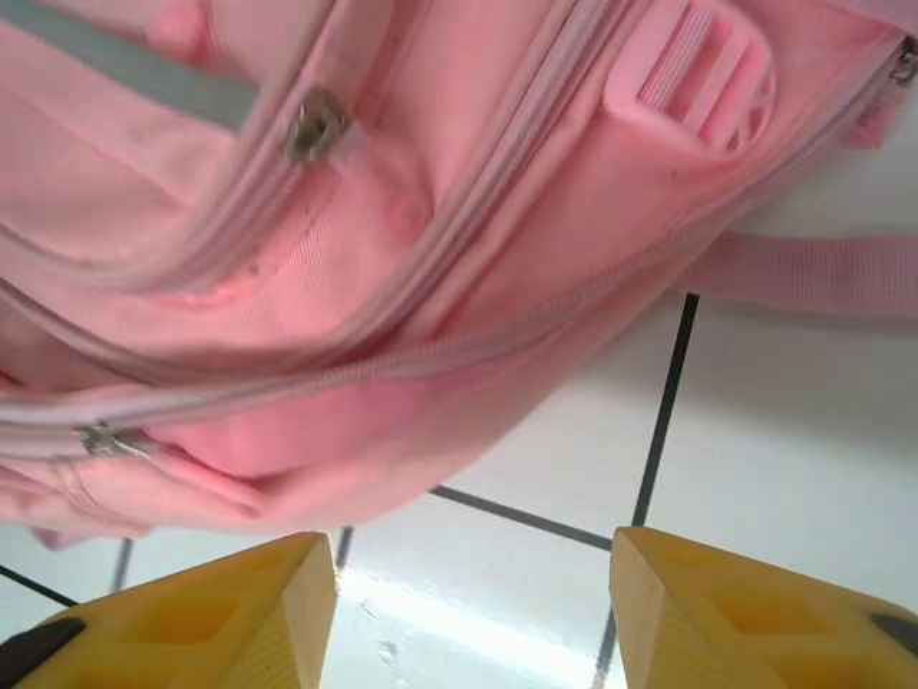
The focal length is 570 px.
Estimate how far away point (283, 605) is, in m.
0.071
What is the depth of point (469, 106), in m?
0.131
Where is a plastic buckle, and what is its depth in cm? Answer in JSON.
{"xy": [693, 79], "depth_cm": 12.9}
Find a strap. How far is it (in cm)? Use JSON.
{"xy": [803, 273], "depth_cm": 17.2}
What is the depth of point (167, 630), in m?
0.070
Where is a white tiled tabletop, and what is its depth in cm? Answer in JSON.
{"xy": [746, 460], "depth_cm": 17.6}
